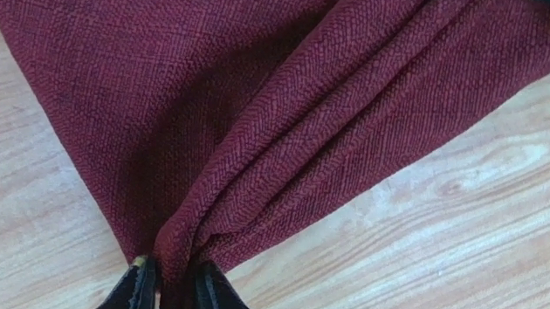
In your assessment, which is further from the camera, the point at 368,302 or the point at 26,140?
the point at 368,302

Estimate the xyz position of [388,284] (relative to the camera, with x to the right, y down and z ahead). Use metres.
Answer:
(0.032, 0.038, 0.170)

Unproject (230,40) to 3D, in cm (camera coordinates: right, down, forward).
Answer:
(-1.2, -2.9, 14.8)

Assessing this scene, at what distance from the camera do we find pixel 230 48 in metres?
0.15

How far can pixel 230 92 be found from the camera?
151 mm

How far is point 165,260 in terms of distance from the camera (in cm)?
13.9

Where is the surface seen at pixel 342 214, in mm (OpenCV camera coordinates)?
(18, 17, 164)

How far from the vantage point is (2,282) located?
0.15 metres

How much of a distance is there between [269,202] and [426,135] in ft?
0.15

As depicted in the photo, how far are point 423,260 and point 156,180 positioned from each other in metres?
0.08

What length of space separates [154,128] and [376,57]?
5.9cm

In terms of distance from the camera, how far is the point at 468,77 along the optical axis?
6.11 inches

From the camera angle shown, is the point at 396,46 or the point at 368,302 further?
the point at 368,302

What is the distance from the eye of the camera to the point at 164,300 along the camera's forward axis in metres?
0.14

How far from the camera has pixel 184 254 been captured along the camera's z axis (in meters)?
0.14

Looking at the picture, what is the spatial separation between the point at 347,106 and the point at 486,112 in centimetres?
3.9

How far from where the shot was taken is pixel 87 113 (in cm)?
14.3

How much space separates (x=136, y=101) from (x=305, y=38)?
46 mm

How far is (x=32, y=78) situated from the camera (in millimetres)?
139
